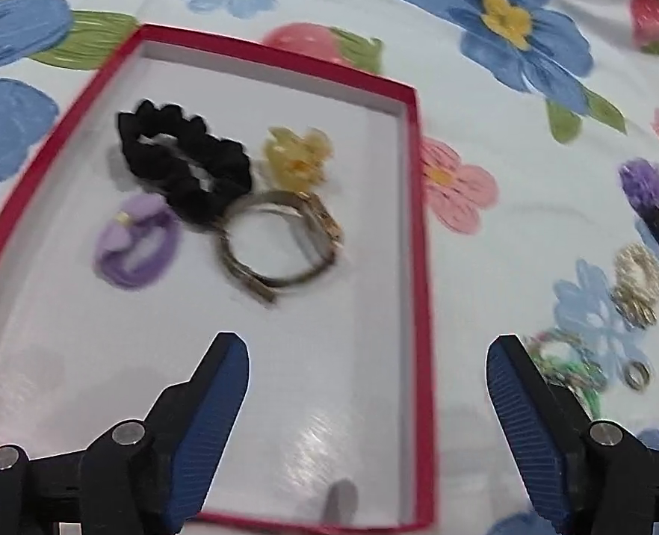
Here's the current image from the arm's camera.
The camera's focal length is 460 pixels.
* **pixel (532, 203) distance from viewpoint:** 0.327 metres
* **pixel (615, 270) z-depth:** 0.326 metres
* **front-most of pixel (223, 311), pixel (503, 525):** Pixel (503, 525)
